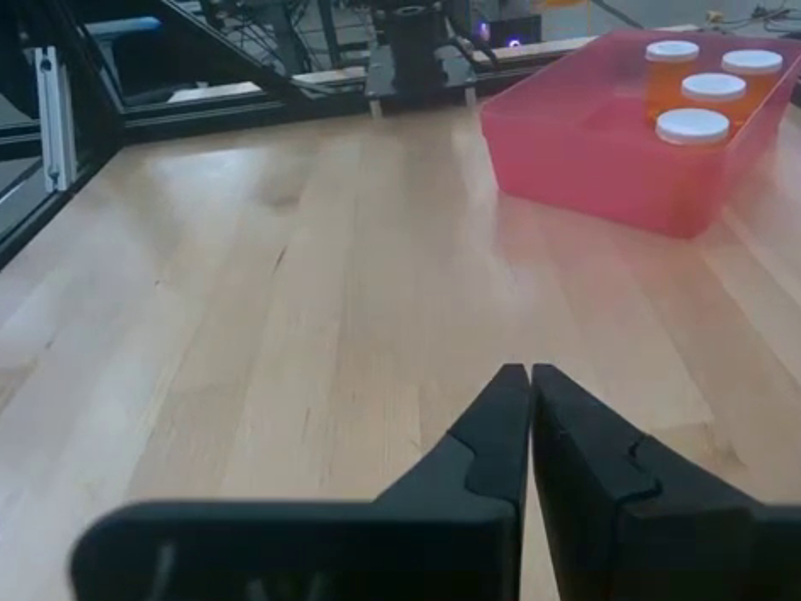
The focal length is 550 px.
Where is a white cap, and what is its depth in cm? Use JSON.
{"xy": [688, 126], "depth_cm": 36.0}
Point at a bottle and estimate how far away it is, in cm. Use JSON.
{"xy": [669, 53], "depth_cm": 48.5}
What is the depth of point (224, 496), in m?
0.25
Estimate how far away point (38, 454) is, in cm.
27.8
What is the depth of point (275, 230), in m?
0.44
